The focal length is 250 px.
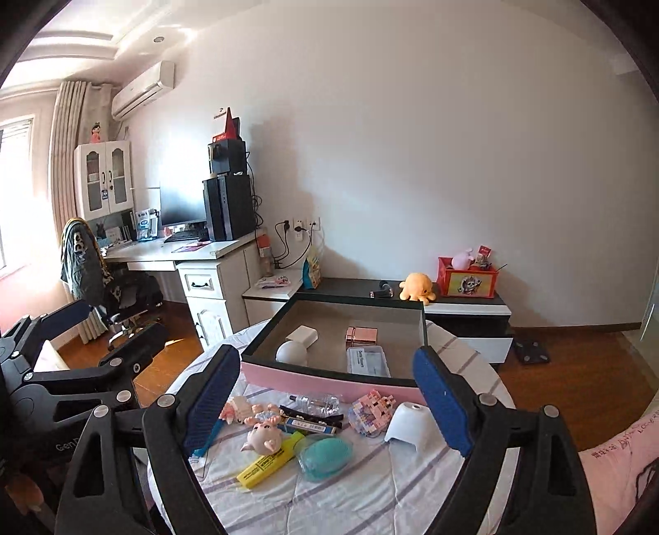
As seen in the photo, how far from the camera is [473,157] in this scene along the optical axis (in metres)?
1.159

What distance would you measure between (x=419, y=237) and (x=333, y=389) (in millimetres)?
1278

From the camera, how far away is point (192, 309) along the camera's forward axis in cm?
132.3

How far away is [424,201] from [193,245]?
1371mm

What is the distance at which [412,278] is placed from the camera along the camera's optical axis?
125.5cm

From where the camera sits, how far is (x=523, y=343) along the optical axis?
133.6 cm

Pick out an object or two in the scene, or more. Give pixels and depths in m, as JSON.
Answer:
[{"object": "pink box", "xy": [330, 381], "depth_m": 0.327}, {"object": "yellow plush", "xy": [417, 287], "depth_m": 1.224}, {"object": "pig figurine", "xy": [264, 438], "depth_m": 0.234}, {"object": "dark pen case", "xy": [311, 424], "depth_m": 0.288}, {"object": "low black cabinet", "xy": [466, 313], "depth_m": 1.114}, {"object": "yellow highlighter", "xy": [270, 463], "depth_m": 0.234}]

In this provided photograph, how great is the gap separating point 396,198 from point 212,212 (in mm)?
1041

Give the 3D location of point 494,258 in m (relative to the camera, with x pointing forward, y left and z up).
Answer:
(1.327, -1.063, 0.148)

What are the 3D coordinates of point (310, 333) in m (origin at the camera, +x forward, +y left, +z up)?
(0.471, 0.027, -0.096)

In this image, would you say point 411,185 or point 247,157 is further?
point 247,157

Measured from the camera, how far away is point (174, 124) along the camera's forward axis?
4.856ft

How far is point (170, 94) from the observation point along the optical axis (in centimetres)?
138.9

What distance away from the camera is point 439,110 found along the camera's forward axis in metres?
1.108

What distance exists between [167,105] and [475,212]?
2460 millimetres

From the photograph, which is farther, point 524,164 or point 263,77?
point 263,77

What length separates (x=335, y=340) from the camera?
48.3 centimetres

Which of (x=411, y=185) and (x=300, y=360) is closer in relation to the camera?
(x=300, y=360)
